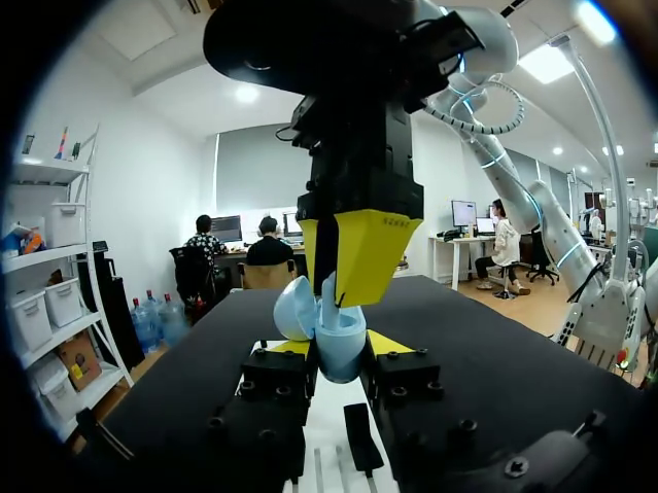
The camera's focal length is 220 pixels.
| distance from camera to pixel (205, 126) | 2.33 m. |
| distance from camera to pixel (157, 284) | 1.80 m. |
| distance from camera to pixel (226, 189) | 2.77 m. |
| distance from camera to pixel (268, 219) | 1.91 m. |
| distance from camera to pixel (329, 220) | 0.10 m. |
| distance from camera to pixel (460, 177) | 2.73 m. |
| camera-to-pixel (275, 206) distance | 2.83 m. |
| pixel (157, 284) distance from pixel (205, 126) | 2.15 m. |
